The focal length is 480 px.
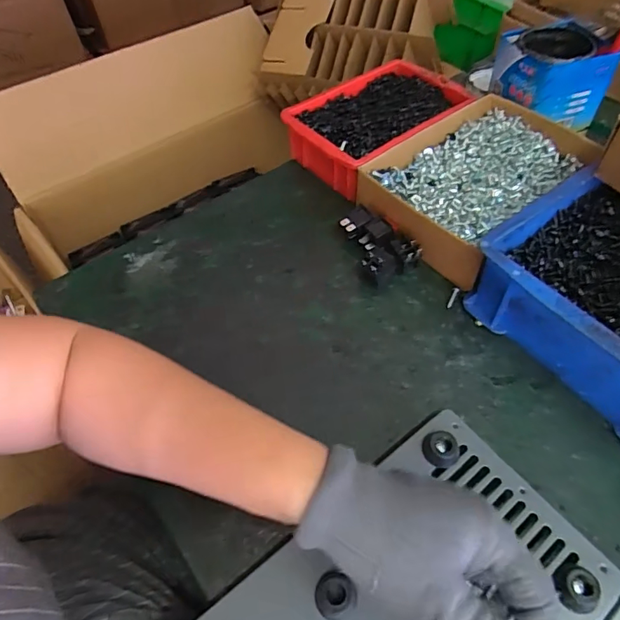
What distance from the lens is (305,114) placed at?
546 millimetres

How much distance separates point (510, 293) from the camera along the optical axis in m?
0.388

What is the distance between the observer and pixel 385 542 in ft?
0.736

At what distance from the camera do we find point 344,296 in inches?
18.07

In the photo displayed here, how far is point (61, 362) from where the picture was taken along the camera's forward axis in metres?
0.291

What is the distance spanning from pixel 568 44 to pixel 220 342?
1.737ft

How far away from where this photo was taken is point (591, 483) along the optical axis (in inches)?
13.72

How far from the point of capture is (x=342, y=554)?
9.00 inches

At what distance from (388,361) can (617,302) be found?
0.199 metres

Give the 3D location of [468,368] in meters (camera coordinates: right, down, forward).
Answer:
(0.133, 0.049, 0.408)

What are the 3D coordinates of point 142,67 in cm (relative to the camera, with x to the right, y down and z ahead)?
(-28.5, -41.2, 80.5)

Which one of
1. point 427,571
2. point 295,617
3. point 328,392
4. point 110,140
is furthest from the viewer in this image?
point 110,140

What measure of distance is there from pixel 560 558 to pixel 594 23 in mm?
632

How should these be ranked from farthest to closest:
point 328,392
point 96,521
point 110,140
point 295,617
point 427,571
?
1. point 110,140
2. point 96,521
3. point 328,392
4. point 295,617
5. point 427,571

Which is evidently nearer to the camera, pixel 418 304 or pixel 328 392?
pixel 328 392

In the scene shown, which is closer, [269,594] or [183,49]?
[269,594]

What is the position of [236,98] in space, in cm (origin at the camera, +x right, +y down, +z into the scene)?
(-13.2, -38.0, 85.2)

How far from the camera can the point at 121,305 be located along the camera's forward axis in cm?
45.4

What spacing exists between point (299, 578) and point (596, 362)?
26.2cm

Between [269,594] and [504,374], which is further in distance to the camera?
[504,374]

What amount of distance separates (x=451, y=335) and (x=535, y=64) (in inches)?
12.58

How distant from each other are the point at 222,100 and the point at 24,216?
0.385m

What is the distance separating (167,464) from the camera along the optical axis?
10.89 inches
